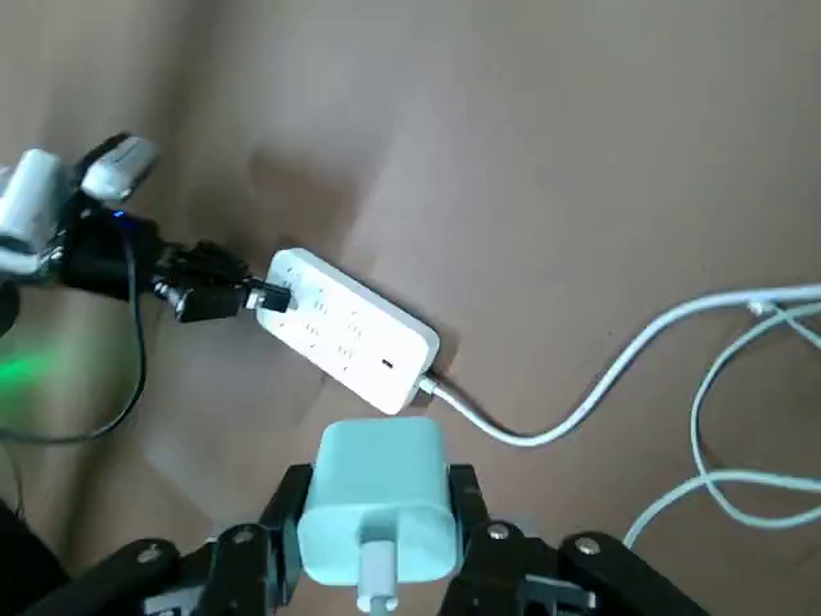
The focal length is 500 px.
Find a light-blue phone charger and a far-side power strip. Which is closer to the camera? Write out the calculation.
Light-blue phone charger: pixel (377, 525), depth ≈ 12.6 cm
Far-side power strip: pixel (375, 347), depth ≈ 45.6 cm
Compare the depths: 12.6 < 45.6
Answer: light-blue phone charger
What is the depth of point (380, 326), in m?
0.450
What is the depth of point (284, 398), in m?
0.551
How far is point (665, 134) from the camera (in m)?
0.355
